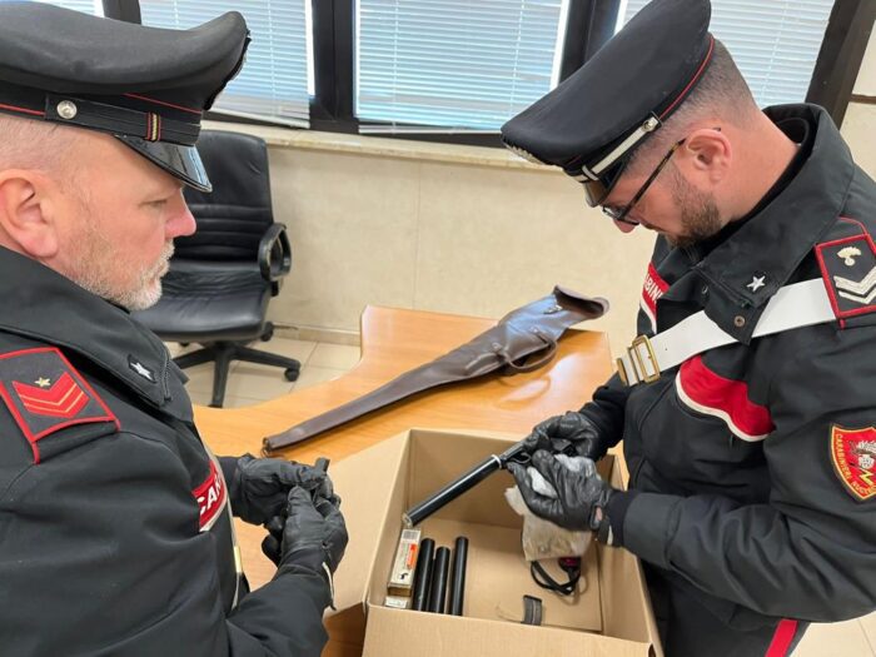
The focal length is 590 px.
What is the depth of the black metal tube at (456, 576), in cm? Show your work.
Opposite edges: (461, 536), (454, 615)
True size: about 15.3 cm
Apparent size = sqrt((461 - 454)^2 + (615 - 536)^2) = 79 px
Depth = focal length * true size / apparent size = 590 * 15.3 / 79 = 114.3 cm
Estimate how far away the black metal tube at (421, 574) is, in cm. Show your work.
Opposite edges: (427, 537), (418, 610)
True size: about 13.9 cm
Apparent size = sqrt((427 - 418)^2 + (610 - 537)^2) = 74 px
Depth = focal length * true size / apparent size = 590 * 13.9 / 74 = 110.8 cm
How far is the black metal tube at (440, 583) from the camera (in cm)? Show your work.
Opposite edges: (443, 545), (435, 612)
True size: about 12.7 cm
Apparent size = sqrt((443 - 435)^2 + (612 - 545)^2) = 67 px
Depth = focal length * true size / apparent size = 590 * 12.7 / 67 = 111.8 cm
